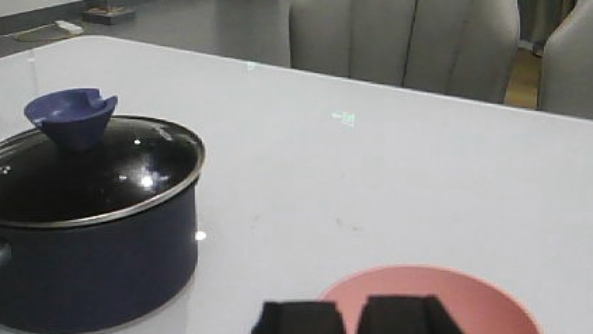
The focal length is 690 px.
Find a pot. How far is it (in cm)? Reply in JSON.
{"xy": [73, 212], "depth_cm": 43.7}
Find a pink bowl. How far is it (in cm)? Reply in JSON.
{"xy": [496, 324], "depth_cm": 43.1}
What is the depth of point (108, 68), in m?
1.02
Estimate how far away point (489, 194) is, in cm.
68.3
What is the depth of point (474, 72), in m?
1.33
